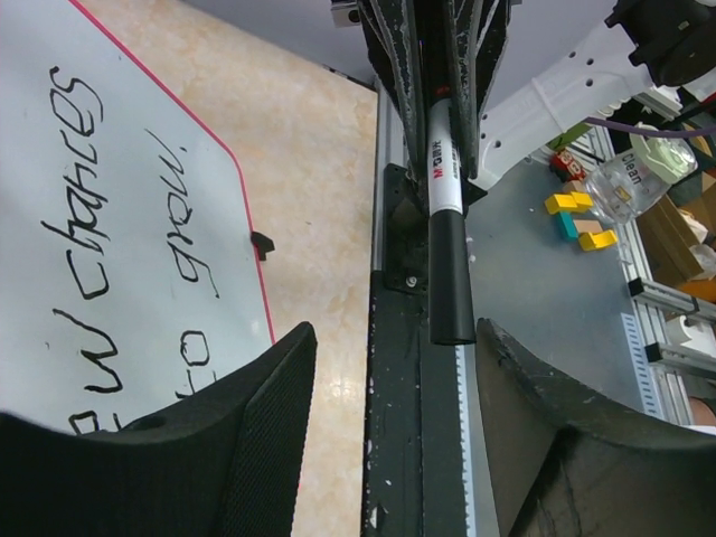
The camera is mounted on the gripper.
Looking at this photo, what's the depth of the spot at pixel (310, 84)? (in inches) I'd estimate 27.7 in.
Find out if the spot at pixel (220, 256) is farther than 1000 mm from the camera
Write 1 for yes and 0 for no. 0
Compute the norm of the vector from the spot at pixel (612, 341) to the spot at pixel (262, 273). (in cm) ~56.5 cm
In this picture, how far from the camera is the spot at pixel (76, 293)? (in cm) 25.8 cm or so.
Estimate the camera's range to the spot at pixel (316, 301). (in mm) The spot at pixel (316, 301) sits about 544 mm away.
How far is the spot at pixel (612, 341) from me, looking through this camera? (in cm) Somewhere near 74.4 cm.
